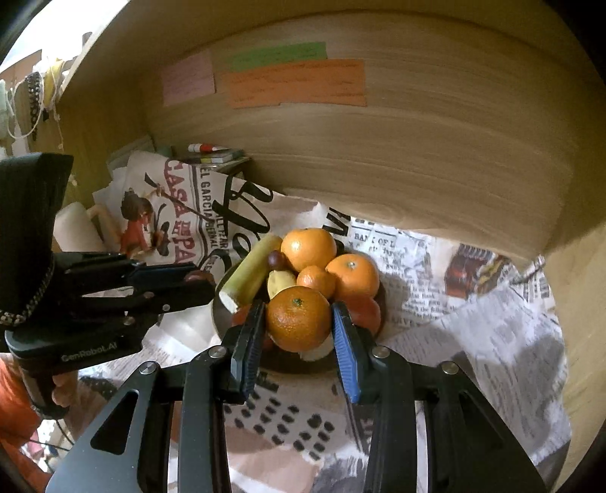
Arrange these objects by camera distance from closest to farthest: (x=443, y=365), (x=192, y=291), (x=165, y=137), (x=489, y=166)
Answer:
(x=443, y=365), (x=192, y=291), (x=489, y=166), (x=165, y=137)

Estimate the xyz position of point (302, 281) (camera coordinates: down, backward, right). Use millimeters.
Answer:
(29, -226, 6)

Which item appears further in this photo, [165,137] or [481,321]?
[165,137]

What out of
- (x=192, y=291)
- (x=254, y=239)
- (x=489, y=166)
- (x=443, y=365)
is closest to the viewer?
(x=443, y=365)

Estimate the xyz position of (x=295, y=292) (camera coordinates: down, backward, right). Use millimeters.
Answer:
(20, -114, -1)

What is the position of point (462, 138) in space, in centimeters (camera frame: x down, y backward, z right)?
(-13.6, -20.5, 20.0)

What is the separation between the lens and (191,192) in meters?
0.294

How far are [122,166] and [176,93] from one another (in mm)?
192

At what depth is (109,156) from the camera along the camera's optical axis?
1.117 ft

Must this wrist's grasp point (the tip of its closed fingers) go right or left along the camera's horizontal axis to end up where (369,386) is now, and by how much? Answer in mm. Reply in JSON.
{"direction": "right", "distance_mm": 23}

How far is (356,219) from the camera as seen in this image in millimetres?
345

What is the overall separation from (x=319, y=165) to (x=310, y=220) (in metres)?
0.082

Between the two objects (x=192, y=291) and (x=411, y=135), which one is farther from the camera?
(x=411, y=135)

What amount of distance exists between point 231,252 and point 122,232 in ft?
0.787

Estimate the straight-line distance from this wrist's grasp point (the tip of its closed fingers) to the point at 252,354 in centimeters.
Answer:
5.2

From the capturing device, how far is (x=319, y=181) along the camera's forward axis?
339mm

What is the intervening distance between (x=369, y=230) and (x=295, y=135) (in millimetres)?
177

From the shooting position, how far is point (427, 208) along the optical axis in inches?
11.15

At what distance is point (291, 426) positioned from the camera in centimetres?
16.0

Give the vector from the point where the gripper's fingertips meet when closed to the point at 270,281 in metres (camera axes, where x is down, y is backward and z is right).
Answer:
(-0.003, -0.126, -0.029)

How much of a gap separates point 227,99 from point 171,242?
9.80 inches

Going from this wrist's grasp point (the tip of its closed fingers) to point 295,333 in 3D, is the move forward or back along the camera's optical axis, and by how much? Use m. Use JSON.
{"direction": "back", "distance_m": 0.026}

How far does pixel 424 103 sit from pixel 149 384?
0.328 m

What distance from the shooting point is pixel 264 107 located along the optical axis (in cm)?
29.6

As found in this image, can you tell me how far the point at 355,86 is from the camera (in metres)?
0.229

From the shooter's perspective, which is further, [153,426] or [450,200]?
[450,200]

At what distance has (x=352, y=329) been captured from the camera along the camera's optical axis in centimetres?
9.2
